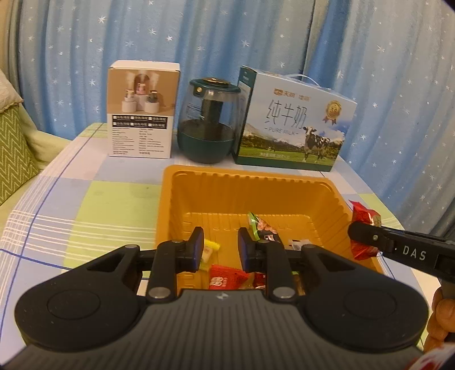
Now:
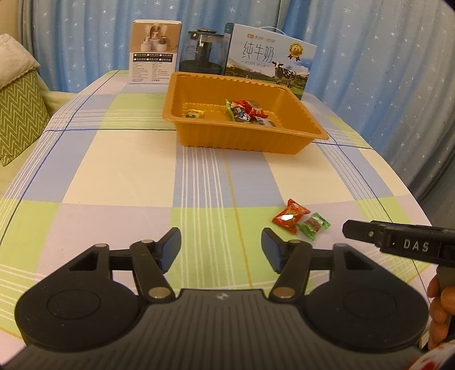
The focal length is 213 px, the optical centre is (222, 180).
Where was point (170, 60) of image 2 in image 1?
[163, 126]
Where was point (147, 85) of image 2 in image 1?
[133, 162]
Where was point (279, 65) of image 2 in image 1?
[311, 132]
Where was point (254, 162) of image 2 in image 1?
hidden
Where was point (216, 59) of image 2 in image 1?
[229, 123]
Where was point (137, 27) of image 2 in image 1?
[115, 75]
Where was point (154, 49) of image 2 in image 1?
[141, 109]
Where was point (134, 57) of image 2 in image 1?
[114, 121]
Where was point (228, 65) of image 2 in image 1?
[245, 134]
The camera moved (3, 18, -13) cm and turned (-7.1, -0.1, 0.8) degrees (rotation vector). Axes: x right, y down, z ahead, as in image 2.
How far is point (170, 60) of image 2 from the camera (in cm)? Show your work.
Same point in image 1: (163, 126)
Lens distortion: too large to triangulate
Depth ≈ 50.7 cm
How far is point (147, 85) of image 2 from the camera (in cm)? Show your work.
Same point in image 1: (133, 162)
Lens distortion: too large to triangulate
Depth ≈ 52.0 cm
